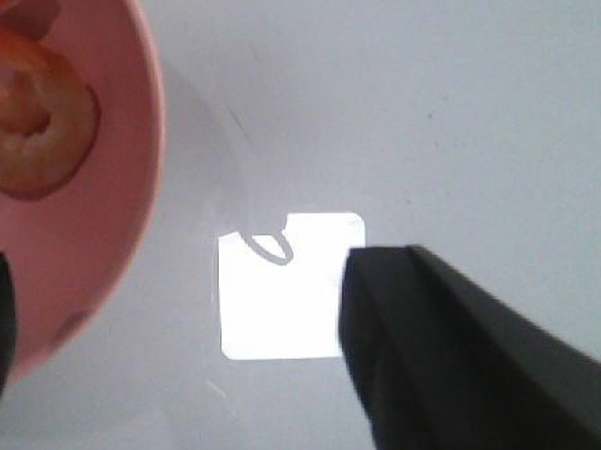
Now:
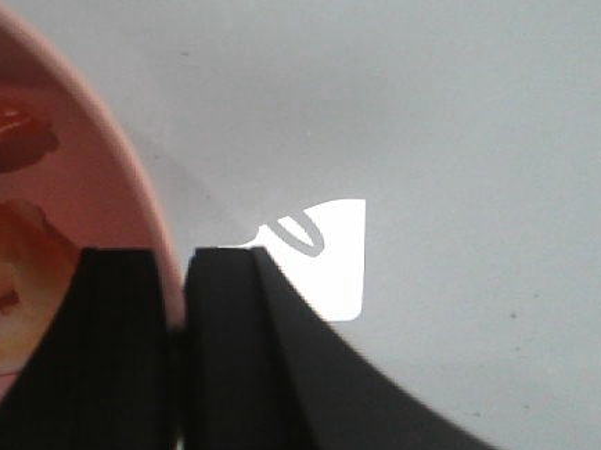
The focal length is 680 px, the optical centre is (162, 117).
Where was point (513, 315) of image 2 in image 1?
[435, 114]
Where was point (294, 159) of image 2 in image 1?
out of view
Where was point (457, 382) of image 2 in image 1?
[394, 171]
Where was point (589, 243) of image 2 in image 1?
[491, 53]
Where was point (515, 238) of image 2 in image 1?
[432, 52]
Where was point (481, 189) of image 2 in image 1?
[403, 12]
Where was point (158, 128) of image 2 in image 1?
out of view
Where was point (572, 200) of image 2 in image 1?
[475, 19]
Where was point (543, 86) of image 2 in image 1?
out of view
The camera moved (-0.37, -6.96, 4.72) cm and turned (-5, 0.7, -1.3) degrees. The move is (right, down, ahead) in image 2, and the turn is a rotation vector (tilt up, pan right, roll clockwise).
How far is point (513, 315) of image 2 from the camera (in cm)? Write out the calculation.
Match in image 1: (435, 114)
Lens distortion: small
Without the rotation = (435, 114) rotated by (5, -0.7, 1.3) degrees = (427, 61)
Shift in y = 61 - 315 = -254 px
Pixels from centre = 61 - 117 = -56 px
Depth = (focal length * move down - pixels from centre * move ahead) / shift = (680 * (-6.96) - (-56) * 4.72) / (-254) = (-4732.8 - (-264.32)) / (-254) = -4468.48 / (-254) = 17.6 cm
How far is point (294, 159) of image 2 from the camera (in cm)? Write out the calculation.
Match in image 1: out of view, so can't triangulate
Depth by eye ≈ 17.2 cm
